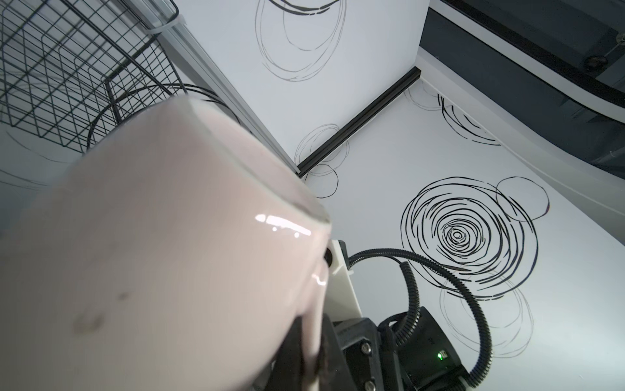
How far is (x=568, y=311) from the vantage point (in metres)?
0.51

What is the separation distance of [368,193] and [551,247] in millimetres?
468

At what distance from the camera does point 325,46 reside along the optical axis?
468 millimetres

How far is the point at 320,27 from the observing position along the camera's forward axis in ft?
1.41

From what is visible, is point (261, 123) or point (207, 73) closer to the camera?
point (207, 73)

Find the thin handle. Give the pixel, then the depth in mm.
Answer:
(312, 349), 75 mm

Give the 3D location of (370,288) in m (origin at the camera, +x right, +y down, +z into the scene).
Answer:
(0.176, 0.244, 0.637)

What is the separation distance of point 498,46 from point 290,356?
2.17 meters

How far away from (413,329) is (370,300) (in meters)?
0.44

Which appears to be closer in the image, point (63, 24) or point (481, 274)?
point (63, 24)

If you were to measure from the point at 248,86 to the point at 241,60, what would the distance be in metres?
0.05

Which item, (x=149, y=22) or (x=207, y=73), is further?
(x=207, y=73)

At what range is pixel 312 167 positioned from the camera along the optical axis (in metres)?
0.76

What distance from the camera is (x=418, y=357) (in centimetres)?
21.6

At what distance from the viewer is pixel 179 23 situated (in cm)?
27.5

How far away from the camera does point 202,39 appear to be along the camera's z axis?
12.96 inches

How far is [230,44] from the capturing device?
0.36 m

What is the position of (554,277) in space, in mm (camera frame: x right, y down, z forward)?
(599, 179, 535)
